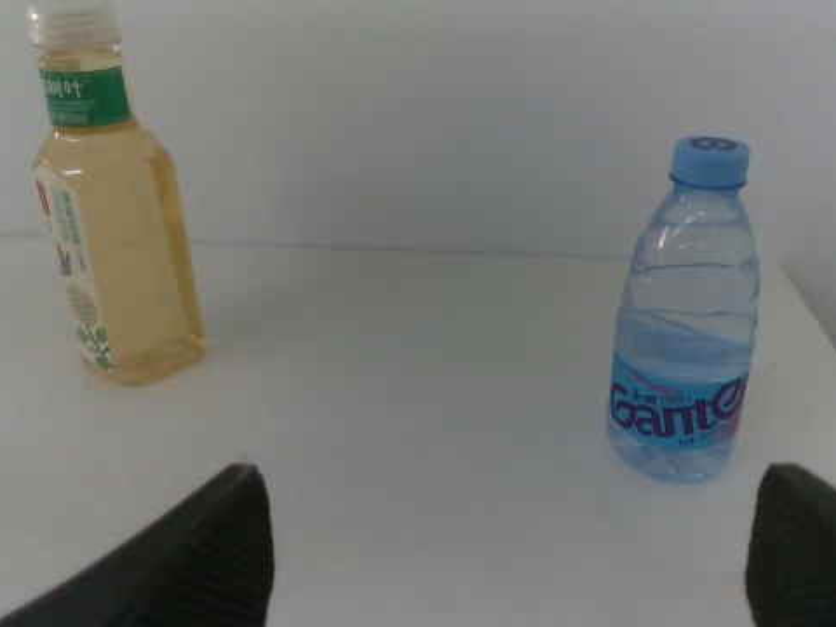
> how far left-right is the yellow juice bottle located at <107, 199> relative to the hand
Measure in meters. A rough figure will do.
0.19 m left.
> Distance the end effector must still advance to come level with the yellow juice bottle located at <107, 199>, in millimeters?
Approximately 295 mm.
